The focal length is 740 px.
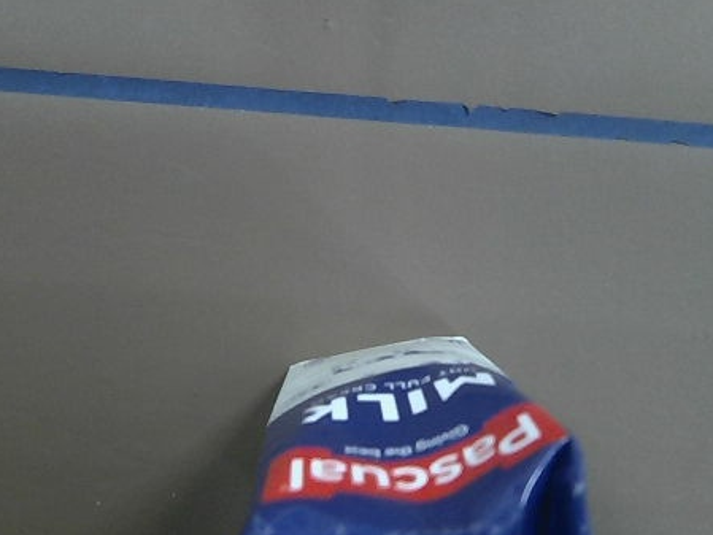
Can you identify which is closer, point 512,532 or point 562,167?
point 512,532

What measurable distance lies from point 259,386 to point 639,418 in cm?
15.9

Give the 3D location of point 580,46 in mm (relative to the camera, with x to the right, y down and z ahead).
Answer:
(91, -90, 304)

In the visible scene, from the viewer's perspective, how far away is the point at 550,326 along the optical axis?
308mm

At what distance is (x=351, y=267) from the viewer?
0.306 metres

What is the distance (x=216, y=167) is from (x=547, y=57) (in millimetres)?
142

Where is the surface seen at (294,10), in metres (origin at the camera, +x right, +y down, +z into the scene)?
(-0.025, -0.105, 0.302)

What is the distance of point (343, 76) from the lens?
11.93 inches

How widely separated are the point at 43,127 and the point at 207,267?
0.289ft

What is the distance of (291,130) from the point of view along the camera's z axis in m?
0.304

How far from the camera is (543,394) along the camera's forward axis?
30.9cm

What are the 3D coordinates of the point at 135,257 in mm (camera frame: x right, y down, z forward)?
(-91, -4, 305)

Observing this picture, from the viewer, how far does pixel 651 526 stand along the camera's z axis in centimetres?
31.1

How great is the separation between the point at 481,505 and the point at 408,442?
0.031 m

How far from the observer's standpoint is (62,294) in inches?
12.01

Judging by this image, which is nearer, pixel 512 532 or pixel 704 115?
pixel 512 532

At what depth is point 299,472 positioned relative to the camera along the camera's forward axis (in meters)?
0.142

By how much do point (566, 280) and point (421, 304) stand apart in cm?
6.1

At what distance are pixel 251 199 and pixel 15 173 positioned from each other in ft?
0.321

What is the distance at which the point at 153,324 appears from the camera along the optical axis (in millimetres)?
306
